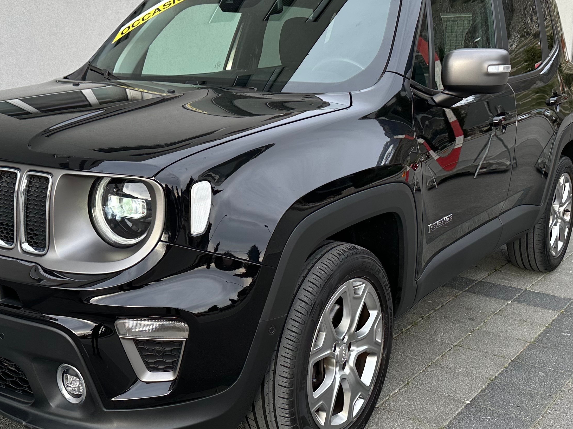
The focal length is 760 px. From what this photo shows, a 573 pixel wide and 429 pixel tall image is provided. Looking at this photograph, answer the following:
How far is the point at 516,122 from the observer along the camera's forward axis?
3954 millimetres

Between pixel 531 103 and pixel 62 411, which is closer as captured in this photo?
pixel 62 411

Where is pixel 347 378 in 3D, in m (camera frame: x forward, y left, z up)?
(2.71, -0.22, -0.59)

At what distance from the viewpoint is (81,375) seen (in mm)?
2065

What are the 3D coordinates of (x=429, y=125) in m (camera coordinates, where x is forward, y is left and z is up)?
(3.08, -0.57, 0.36)

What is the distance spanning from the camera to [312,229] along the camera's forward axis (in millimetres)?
2376

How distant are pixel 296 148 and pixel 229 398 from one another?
0.79m

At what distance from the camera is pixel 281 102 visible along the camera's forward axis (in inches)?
107

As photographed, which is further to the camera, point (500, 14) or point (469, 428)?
point (500, 14)

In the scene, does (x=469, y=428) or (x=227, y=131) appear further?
(x=469, y=428)

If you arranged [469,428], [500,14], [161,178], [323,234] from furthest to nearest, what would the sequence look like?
1. [500,14]
2. [469,428]
3. [323,234]
4. [161,178]

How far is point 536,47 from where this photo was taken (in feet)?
14.6

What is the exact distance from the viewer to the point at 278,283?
2260mm

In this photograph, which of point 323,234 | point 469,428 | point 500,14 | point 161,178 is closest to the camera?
point 161,178

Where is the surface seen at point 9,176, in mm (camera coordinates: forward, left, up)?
(2199, 813, 112)

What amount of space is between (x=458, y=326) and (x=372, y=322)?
1.45m

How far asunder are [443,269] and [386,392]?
1.92ft

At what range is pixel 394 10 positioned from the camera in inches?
123

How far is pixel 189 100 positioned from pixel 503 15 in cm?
207

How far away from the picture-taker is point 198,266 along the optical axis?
2092mm

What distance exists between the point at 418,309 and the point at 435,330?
31 cm

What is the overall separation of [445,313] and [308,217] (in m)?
2.17

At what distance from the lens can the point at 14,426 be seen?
287 cm
